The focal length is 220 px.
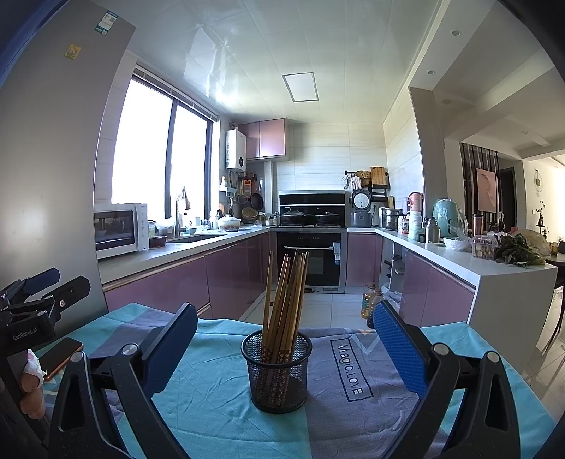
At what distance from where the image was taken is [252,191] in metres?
3.085

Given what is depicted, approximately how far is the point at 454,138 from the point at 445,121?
0.279 m

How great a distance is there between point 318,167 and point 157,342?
3143 mm

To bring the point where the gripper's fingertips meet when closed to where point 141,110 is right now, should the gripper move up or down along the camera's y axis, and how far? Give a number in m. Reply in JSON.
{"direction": "up", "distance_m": 1.184}

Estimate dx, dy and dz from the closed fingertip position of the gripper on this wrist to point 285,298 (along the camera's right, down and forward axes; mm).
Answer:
(1, 40, 173)

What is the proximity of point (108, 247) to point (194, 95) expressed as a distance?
2.025m

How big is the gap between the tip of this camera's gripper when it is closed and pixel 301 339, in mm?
169

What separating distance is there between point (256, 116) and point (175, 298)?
8.623 ft

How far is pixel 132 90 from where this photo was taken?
110.9cm

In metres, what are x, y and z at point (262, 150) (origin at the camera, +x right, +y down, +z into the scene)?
(-0.297, -1.310, 2.829)

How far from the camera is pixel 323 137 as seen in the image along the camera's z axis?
2.855m

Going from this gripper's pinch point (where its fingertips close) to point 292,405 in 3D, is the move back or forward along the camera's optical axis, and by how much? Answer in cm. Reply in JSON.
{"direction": "forward", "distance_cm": 9.7}

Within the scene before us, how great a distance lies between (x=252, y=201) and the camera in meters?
3.097

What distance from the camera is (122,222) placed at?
2.679 feet

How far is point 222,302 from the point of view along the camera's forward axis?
4.941 ft

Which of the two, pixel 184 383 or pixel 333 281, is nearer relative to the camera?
pixel 184 383

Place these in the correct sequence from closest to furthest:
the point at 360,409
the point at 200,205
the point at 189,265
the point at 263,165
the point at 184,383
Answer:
the point at 360,409 < the point at 184,383 < the point at 189,265 < the point at 200,205 < the point at 263,165

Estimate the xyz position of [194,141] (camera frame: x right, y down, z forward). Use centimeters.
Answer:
(-106.5, -122.8, 221.7)

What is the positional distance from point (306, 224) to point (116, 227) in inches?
86.79

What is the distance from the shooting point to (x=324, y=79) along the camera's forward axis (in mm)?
1715

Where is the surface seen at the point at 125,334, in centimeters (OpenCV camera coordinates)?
(-35.1, 20.0, 35.4)

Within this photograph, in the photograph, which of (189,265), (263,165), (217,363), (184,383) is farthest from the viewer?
(263,165)

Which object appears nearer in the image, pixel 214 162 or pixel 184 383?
pixel 184 383

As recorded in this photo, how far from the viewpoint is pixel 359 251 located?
8.039ft

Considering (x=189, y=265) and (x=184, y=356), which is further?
(x=189, y=265)

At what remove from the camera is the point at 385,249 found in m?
2.077

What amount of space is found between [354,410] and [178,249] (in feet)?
3.655
